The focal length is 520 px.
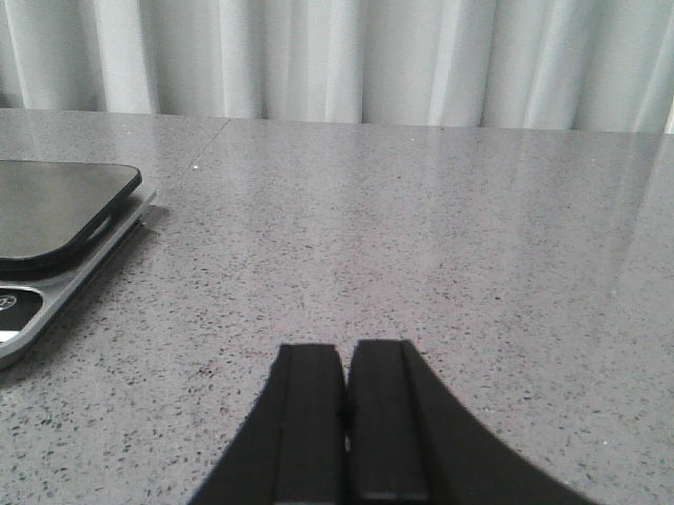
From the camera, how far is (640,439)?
21.3 centimetres

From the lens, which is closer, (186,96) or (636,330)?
(636,330)

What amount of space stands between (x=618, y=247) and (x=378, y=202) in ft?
0.593

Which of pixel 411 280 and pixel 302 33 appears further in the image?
pixel 302 33

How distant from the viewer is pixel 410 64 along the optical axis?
0.680 meters

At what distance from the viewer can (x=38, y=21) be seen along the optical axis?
0.640 m

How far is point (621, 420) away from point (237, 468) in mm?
208

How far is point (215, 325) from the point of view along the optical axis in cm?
27.2

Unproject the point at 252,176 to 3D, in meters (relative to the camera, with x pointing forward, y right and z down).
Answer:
(0.484, -0.076, -0.060)

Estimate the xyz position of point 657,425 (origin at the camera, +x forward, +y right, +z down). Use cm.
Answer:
(22.0, 13.7, 7.8)

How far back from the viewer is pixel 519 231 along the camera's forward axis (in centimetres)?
39.1

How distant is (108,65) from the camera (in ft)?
2.195

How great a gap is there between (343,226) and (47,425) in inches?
9.20

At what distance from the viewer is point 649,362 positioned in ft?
0.847

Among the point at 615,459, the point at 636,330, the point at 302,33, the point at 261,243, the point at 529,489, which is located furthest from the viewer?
the point at 302,33

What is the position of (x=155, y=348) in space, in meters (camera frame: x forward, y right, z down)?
(0.253, -0.087, 0.053)

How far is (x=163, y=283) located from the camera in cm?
30.8

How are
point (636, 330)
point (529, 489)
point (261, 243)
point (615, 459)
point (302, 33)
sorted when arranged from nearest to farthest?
point (529, 489) < point (615, 459) < point (636, 330) < point (261, 243) < point (302, 33)

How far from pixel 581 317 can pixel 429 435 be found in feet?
0.818

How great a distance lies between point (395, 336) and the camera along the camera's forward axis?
26.9cm

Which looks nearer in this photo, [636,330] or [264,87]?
[636,330]

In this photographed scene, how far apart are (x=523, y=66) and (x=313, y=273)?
484mm

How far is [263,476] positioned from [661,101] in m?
0.771
